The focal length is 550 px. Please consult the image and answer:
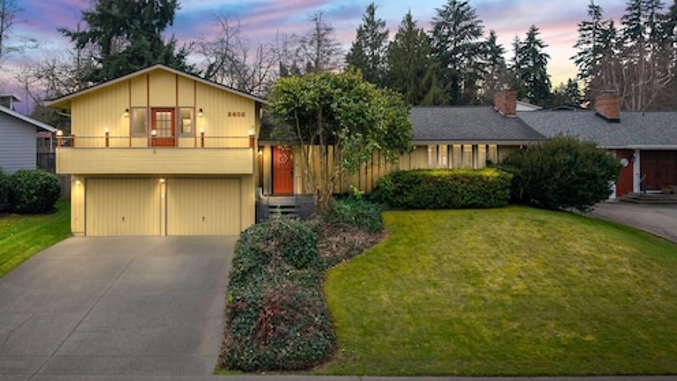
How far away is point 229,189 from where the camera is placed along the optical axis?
18.5 meters

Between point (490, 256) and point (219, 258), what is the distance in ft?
23.8

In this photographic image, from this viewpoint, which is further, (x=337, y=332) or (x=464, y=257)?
(x=464, y=257)

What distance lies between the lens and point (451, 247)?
14.8m

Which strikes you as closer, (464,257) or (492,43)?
(464,257)

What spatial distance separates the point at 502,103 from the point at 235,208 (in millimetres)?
13746

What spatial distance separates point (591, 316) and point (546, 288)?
1.45 metres

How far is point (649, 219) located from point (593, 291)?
10.8 metres

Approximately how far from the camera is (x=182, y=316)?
429 inches

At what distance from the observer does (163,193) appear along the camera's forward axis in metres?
18.2

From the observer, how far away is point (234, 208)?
1848 centimetres

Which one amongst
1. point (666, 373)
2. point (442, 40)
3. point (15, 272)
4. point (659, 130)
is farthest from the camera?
point (442, 40)

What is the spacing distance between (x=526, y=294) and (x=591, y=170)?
28.0 feet

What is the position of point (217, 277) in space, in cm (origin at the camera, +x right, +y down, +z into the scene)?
(-300, 216, 1332)

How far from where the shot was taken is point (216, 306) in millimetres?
11475

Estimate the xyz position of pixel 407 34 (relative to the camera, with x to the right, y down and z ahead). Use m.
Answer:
(5.27, -11.99, 42.95)

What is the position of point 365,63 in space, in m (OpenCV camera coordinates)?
(2.22, -10.81, 47.18)

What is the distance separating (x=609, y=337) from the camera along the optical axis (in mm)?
9989

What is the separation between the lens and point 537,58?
6075 centimetres

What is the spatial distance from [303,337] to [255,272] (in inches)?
142

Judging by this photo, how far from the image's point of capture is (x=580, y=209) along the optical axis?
19.4m

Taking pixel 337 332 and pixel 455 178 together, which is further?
pixel 455 178

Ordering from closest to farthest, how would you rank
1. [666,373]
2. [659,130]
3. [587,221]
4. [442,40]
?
[666,373] → [587,221] → [659,130] → [442,40]
